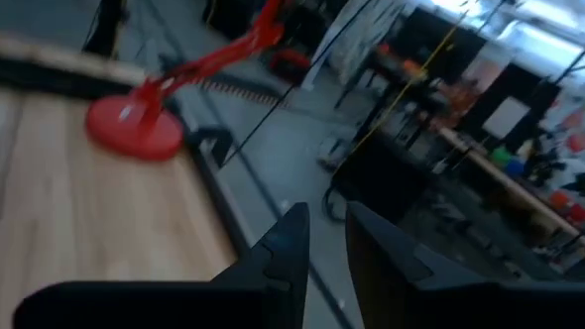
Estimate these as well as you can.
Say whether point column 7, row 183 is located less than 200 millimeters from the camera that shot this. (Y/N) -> N
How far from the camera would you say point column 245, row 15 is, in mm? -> Estimated at 4039 millimeters.
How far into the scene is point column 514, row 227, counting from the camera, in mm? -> Point column 514, row 227 sits about 2501 millimeters away.
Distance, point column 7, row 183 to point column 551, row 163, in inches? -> Around 121.7 inches.
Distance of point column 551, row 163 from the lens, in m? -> 2.417 meters or so.
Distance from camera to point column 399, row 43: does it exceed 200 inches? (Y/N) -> N
